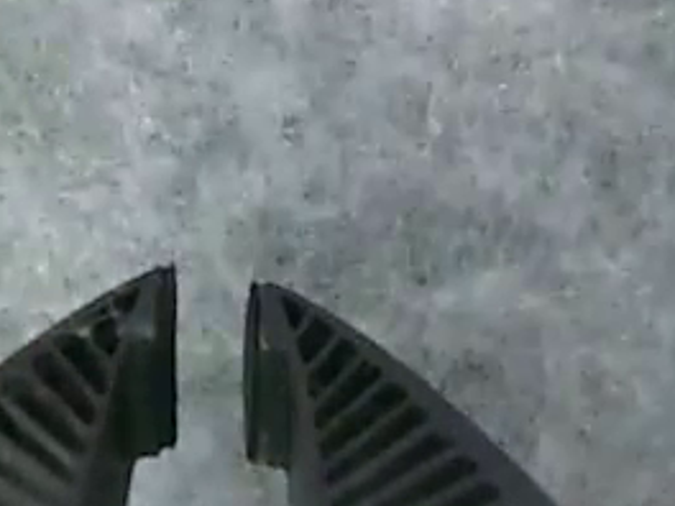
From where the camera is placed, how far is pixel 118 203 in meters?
0.142

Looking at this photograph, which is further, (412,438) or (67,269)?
(67,269)

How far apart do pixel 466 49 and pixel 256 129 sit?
29 mm

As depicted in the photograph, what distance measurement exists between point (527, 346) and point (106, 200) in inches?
2.16

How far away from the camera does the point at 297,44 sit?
14.5 centimetres

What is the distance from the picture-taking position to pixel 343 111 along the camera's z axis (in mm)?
145

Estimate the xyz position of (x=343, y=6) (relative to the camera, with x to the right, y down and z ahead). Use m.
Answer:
(0.001, -0.032, 0.145)

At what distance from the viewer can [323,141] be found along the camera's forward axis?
144mm

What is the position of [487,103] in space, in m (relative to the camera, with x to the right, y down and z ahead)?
(0.019, -0.019, 0.145)

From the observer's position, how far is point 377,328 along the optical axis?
0.144 meters

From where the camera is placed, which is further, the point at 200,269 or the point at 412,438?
the point at 200,269

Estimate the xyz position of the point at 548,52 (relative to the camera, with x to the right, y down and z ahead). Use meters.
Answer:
(0.027, -0.025, 0.145)

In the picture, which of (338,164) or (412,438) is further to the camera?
(338,164)

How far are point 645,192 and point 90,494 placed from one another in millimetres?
79

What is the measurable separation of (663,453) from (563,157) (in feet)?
0.123

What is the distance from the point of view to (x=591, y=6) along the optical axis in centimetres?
14.6

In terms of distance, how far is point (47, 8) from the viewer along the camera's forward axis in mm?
144

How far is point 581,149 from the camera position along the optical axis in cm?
14.5

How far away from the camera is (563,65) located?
14.5 cm

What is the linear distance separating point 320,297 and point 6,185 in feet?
0.136

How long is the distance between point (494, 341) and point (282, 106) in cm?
3.9
